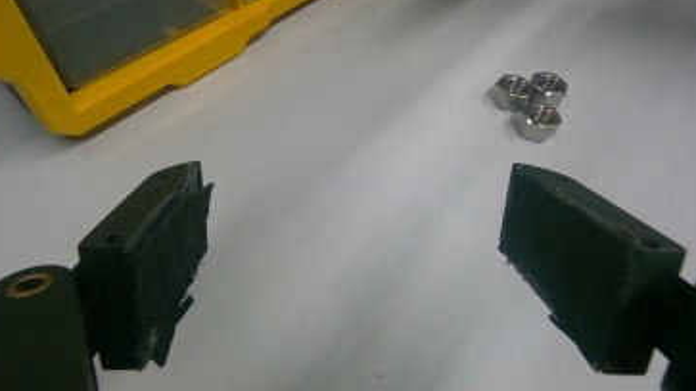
In the real world, how wide is the hex nut at x=537, y=121?
2.2 centimetres.
Please give distance of the hex nut at x=537, y=121 from the organizer at x=92, y=16.
24.7 centimetres.
